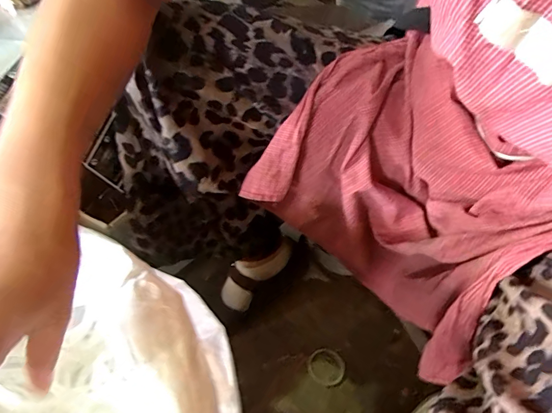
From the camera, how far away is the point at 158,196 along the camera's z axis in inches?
20.11

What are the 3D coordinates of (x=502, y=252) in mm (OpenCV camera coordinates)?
(203, 41, 336)

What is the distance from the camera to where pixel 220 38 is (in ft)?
1.246

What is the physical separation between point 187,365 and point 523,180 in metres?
0.328

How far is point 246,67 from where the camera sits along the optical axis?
0.391 m

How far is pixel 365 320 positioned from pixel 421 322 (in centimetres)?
23.1

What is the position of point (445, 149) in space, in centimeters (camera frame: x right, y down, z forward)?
(16.8, -5.6, 37.2)

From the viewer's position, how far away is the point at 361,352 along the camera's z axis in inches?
26.88

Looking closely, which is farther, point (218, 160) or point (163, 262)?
point (163, 262)

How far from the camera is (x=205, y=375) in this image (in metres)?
0.277

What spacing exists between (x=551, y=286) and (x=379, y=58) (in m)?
0.284

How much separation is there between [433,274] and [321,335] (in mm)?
315

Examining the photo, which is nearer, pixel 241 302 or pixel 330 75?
pixel 330 75

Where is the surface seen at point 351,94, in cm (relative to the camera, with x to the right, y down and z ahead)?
(8.2, -12.1, 40.5)

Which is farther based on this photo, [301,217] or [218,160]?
[301,217]

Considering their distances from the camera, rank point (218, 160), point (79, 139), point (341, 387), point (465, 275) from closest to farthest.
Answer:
1. point (79, 139)
2. point (465, 275)
3. point (218, 160)
4. point (341, 387)

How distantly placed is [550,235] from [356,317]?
1.496 feet

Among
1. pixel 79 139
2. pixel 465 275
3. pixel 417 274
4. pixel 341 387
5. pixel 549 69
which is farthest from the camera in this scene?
pixel 341 387

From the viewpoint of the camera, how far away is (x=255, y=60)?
390mm

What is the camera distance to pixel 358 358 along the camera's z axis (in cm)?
67.8

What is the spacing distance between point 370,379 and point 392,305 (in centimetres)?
18.3

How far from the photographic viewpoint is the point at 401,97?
42.7 cm

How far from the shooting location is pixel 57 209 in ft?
0.750
